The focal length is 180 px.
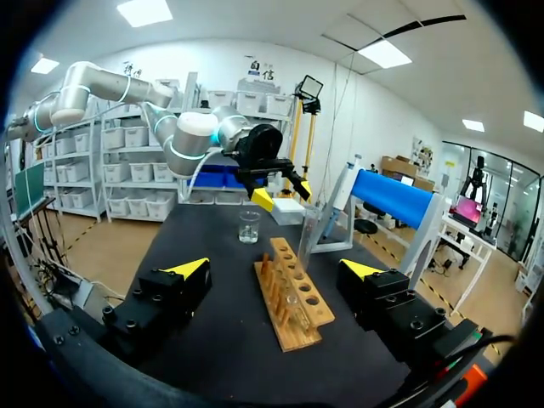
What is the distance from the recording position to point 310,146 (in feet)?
7.041

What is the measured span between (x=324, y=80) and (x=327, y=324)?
297.6 centimetres

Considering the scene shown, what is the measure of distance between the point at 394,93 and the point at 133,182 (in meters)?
4.756

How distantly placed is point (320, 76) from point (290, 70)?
1.662ft

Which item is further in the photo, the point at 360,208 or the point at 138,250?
the point at 360,208

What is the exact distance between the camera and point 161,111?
514 mm

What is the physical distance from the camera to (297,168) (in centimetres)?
262.3

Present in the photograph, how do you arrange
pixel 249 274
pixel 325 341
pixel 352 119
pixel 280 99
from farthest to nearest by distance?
pixel 352 119
pixel 280 99
pixel 249 274
pixel 325 341

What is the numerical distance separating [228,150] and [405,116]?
427.0cm

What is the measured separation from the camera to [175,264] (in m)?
0.377

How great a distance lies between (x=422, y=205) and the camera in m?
0.236

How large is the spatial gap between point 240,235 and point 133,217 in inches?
80.33

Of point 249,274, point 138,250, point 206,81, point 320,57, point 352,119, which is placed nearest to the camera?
point 249,274

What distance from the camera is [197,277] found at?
0.083 meters

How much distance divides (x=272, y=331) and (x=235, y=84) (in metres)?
2.562

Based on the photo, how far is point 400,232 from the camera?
252.4 centimetres

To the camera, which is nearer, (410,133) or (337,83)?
(337,83)

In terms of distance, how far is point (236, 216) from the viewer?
0.714 meters

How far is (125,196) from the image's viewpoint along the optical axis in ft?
5.540

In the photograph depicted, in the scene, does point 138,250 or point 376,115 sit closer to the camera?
point 138,250

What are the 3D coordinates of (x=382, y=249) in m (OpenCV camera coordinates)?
(1.391, 0.656, 1.985)

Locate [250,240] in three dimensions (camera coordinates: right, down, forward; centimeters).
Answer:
(-7.7, 12.6, 53.1)

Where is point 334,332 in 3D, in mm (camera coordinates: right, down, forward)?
(109, 248, 252)
